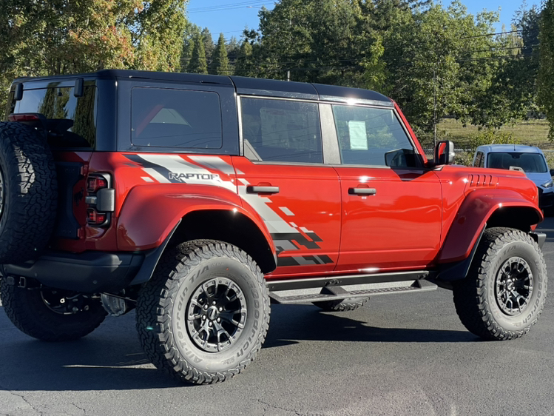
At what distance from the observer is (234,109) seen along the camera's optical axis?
5.52m

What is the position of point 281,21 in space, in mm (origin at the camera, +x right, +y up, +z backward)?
(431, 18301, -76047)

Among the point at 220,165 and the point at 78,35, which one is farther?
the point at 78,35

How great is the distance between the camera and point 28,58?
2344 centimetres

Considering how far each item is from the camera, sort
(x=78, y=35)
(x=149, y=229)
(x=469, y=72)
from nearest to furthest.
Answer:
(x=149, y=229)
(x=78, y=35)
(x=469, y=72)

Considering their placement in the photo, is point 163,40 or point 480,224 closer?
point 480,224

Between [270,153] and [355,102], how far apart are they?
39.7 inches

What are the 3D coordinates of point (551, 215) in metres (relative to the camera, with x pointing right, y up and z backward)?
(6.89, -0.18, -19.70)

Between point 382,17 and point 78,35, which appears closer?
point 78,35

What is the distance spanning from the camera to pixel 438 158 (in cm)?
648

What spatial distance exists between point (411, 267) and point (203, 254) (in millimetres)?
2145

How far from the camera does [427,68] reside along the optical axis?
159 ft

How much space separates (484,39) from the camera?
173 feet

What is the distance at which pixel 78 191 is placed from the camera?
497cm

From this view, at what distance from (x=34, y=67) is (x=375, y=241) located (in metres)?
20.9

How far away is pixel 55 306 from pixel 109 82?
6.86 ft

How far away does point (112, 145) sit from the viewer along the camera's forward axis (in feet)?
16.1

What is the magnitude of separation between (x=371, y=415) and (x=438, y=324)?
9.52 ft

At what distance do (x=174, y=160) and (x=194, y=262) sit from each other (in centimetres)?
68

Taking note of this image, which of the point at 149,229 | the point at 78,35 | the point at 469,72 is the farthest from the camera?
the point at 469,72

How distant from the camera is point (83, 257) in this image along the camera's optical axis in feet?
16.1

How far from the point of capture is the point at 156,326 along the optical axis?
4.87m

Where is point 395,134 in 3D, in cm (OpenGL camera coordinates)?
(98, 61, -647)
